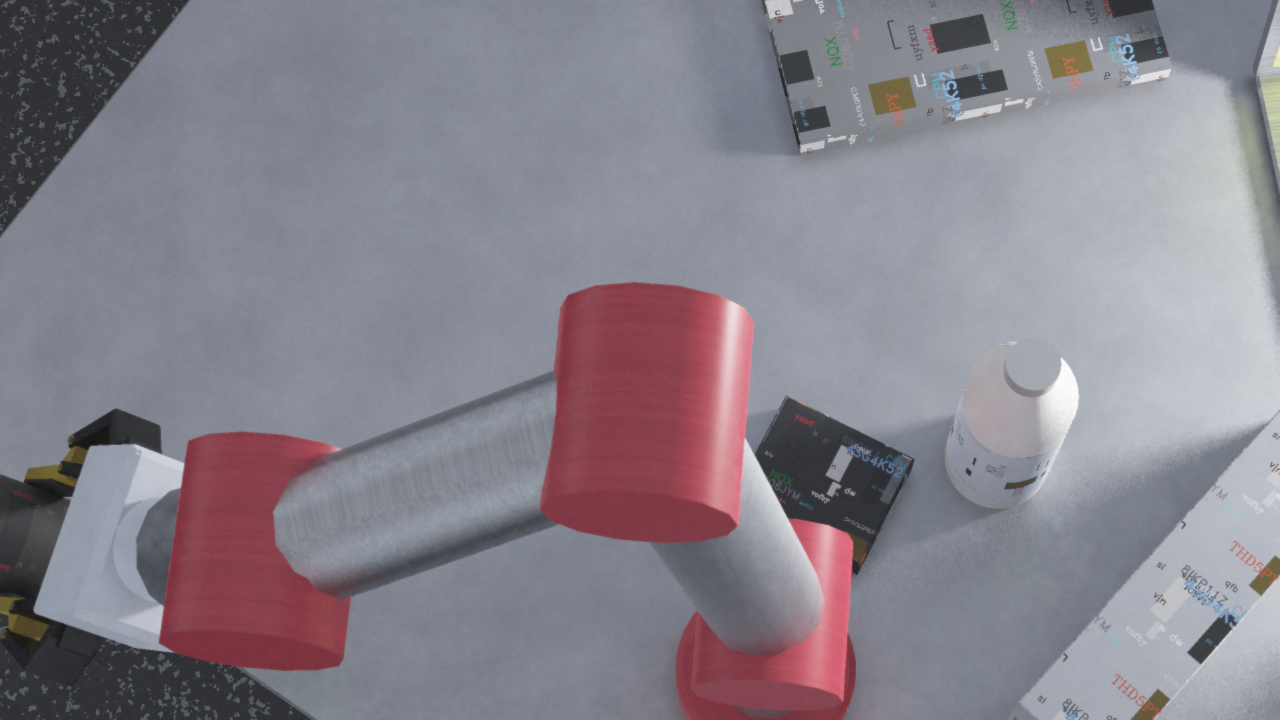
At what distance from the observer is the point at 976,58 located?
5.534 feet

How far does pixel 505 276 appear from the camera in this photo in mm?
1670

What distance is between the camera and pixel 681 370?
1064 mm

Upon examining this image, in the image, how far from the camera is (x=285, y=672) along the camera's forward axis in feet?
5.24

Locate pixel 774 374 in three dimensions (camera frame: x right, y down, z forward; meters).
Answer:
(0.082, 0.009, 1.647)

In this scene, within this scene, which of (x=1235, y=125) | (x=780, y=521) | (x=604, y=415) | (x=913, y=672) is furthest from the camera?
(x=1235, y=125)

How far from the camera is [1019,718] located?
4.638 ft

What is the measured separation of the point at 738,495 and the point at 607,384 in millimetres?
71

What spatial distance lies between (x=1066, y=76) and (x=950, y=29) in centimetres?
7.8

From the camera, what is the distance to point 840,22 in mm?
1696

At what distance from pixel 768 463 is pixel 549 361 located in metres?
0.15

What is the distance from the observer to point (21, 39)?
244.4cm

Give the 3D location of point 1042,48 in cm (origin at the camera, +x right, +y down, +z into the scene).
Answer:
(25.2, -19.5, 168.8)

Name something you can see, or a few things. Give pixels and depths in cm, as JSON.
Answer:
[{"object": "bottle", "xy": [1010, 423], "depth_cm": 148.3}]

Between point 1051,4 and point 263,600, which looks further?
point 1051,4

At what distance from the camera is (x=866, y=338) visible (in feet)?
5.42

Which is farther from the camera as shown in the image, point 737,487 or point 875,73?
point 875,73

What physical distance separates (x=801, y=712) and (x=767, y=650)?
0.19 meters
